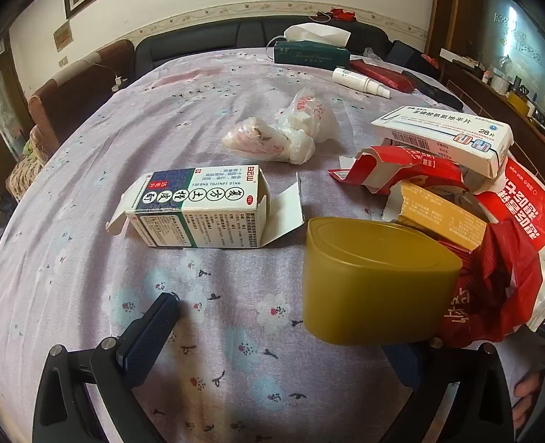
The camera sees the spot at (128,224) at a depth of 137 mm.
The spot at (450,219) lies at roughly 91 mm from the camera.
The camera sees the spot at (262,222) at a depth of 121 mm.
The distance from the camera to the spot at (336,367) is 89 mm.
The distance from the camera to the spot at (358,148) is 193 mm.
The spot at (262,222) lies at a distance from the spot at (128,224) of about 101 mm.
